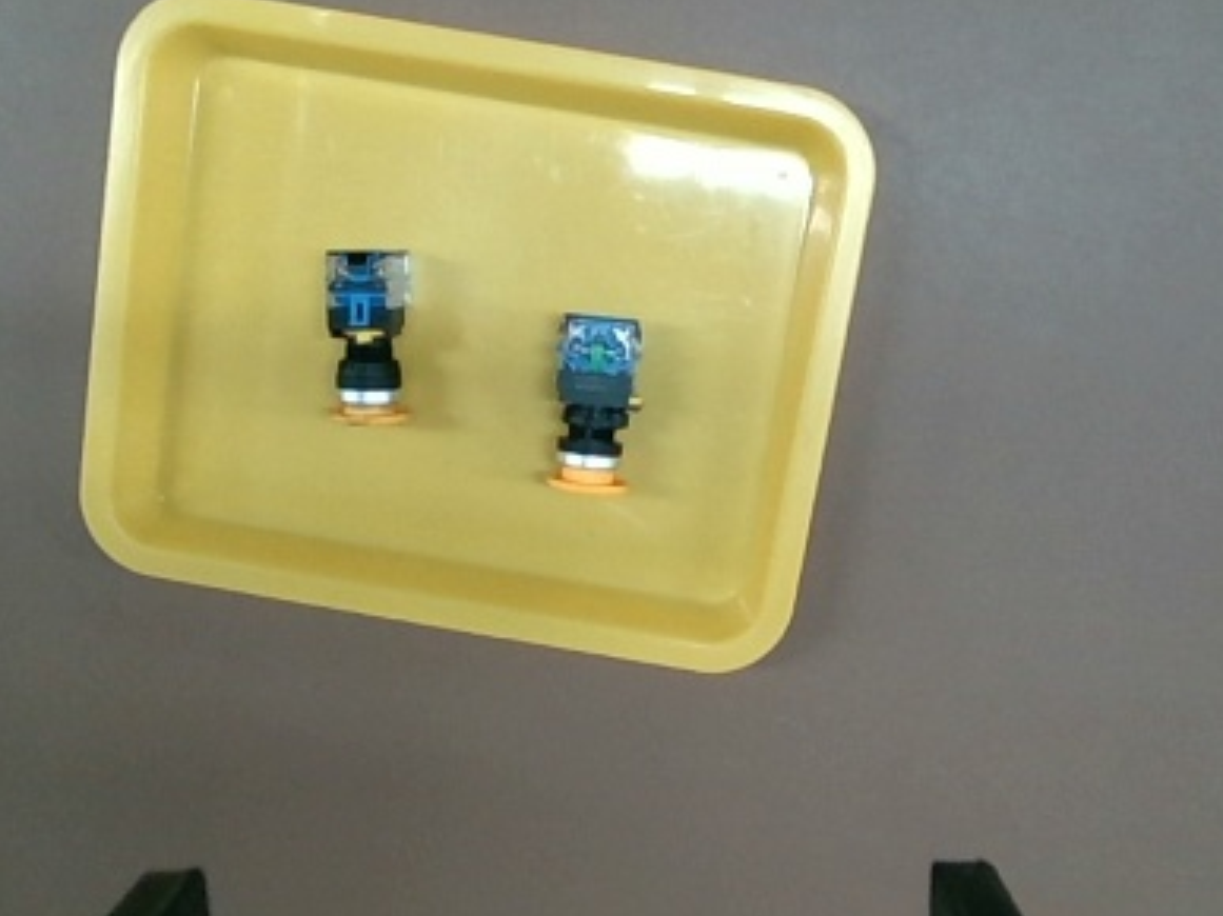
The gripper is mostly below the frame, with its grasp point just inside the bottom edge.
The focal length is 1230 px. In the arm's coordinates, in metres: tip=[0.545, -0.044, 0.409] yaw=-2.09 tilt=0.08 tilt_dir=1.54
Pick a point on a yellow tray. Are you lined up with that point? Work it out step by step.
Yellow tray: at (551, 181)
Where the gripper would land: (681, 434)
Offset right in the image ≈ -0.057 m
Offset up in the image ≈ 0.116 m
Image right, in the arm's axes = (cos(yaw), sin(yaw)) = (cos(-2.09), sin(-2.09)) = (-0.496, -0.868)
Image up, in the arm's axes = (-sin(yaw), cos(yaw)) = (0.868, -0.496)
Move = offset right * image right + offset up * image up = -0.057 * (-0.496, -0.868) + 0.116 * (0.868, -0.496) = (0.129, -0.008) m
Goal = tip + move = (0.545, -0.044) + (0.129, -0.008) = (0.674, -0.052) m
Distance to move = sqrt(0.129^2 + (-0.008)^2) = 0.129 m
Lined up (within 0.02 m)? 0.129 >= 0.02, so no
